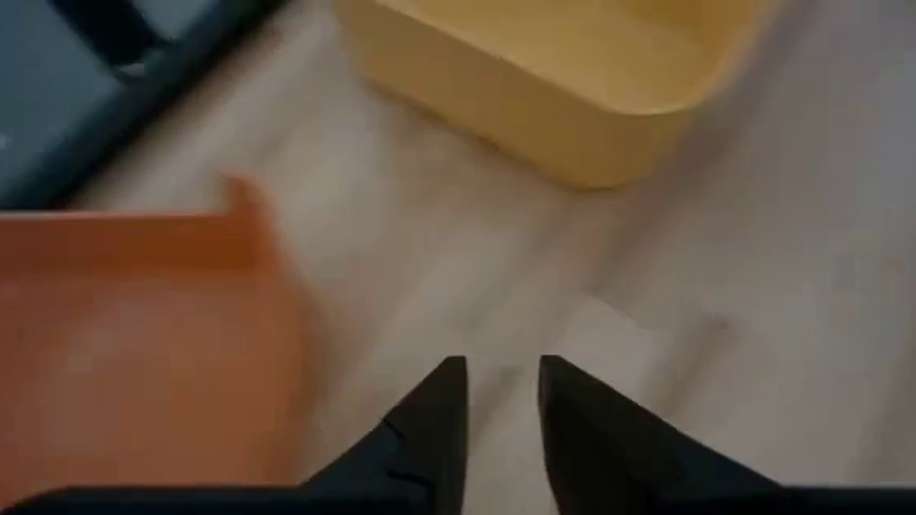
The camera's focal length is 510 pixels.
Picture-wise, is the orange bin near 125,317 up or down from the yellow bin near 523,92? Answer: Down
right or left: gripper position relative to the orange bin near 125,317 in the photo? Answer: Right
If the goal is to move the gripper toward the yellow bin near 523,92, is the correct sideways direction left or right? Answer: Right
Would the fingertips end up short of the yellow bin near 523,92 if the gripper moved forward exactly 33 centimetres? Answer: Nope
